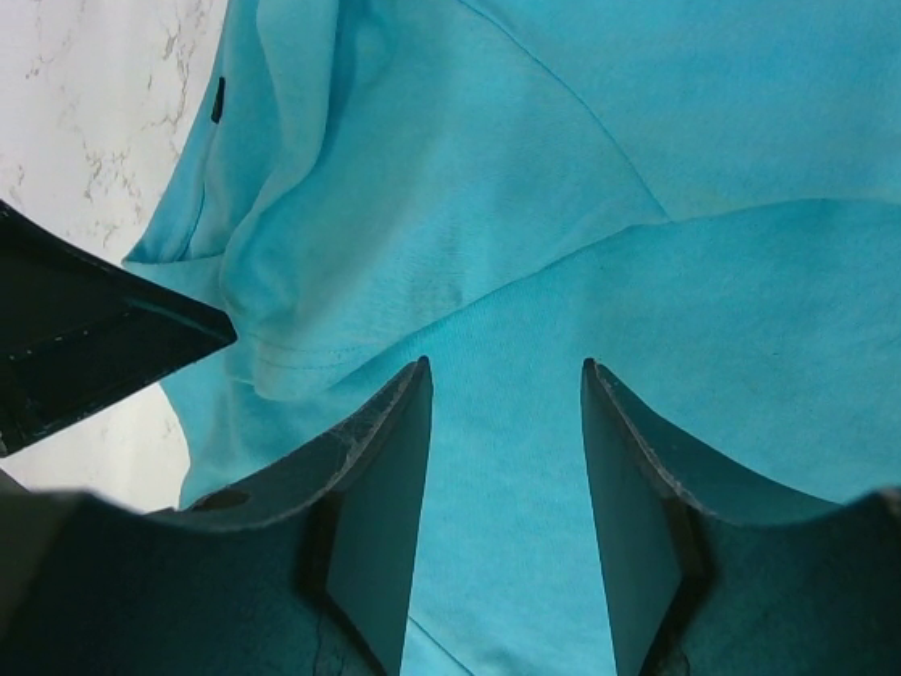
Operator: Do you need to move left to be aligned with the teal cloth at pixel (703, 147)?
Robot: no
Operator: What's the along-axis gap between the gripper tips and the teal cloth, in mm? Leave out the unit.
Robot: 57
